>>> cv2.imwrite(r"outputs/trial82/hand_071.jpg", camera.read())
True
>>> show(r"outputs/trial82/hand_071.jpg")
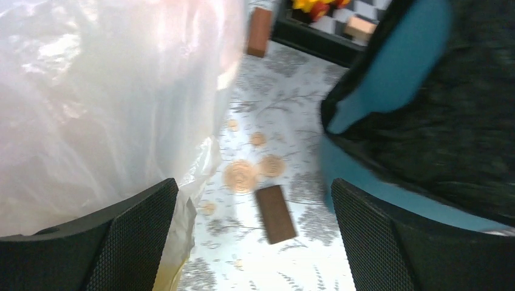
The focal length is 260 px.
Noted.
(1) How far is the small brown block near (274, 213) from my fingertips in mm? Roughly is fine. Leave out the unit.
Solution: 146
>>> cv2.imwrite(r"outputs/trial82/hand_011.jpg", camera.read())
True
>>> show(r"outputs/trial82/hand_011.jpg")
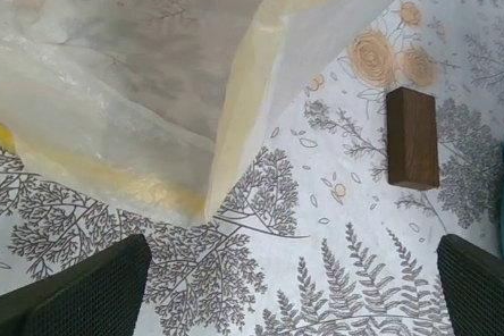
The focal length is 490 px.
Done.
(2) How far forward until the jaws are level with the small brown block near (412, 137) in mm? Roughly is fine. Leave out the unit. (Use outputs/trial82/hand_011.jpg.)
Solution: 127
